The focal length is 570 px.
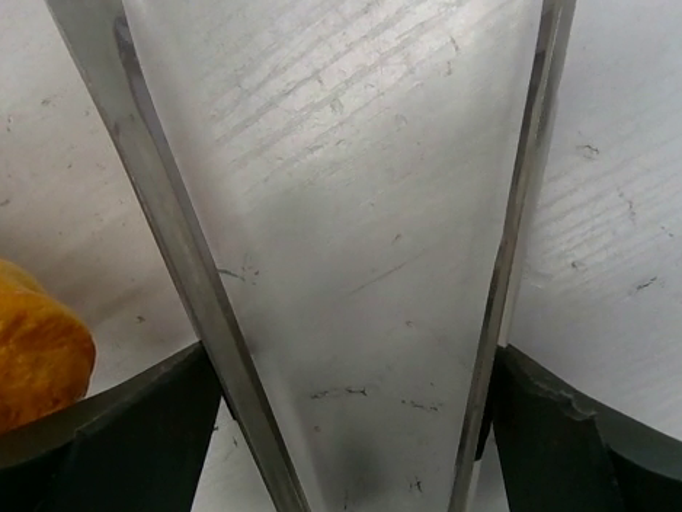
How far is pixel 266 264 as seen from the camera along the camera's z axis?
0.15 meters

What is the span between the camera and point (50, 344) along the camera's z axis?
0.11 meters

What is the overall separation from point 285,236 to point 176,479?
0.06 metres

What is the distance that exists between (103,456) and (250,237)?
71 millimetres

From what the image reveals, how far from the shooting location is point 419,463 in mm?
157

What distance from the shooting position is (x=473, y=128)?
0.13 m

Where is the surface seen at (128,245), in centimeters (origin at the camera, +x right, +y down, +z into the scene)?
(-5.5, -0.3, 15.3)

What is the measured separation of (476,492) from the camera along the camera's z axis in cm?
15.7

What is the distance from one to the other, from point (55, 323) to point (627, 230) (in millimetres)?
127

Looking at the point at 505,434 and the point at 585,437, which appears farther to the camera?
the point at 505,434

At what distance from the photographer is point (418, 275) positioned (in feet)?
0.47

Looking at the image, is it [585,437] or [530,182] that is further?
[530,182]

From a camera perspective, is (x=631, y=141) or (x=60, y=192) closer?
(x=631, y=141)

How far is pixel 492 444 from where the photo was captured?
0.15m

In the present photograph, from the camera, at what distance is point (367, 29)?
132mm

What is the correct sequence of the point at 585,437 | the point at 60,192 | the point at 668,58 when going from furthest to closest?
the point at 60,192 → the point at 668,58 → the point at 585,437

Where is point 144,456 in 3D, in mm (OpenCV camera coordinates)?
(-35, 36, 102)

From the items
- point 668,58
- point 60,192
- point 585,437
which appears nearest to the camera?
point 585,437

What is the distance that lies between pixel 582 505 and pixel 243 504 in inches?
4.62

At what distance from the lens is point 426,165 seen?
0.14 metres

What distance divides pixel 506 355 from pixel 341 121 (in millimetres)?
68

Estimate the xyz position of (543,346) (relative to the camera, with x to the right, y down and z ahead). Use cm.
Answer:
(5.3, 2.4, 14.4)

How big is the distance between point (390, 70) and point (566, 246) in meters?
0.06
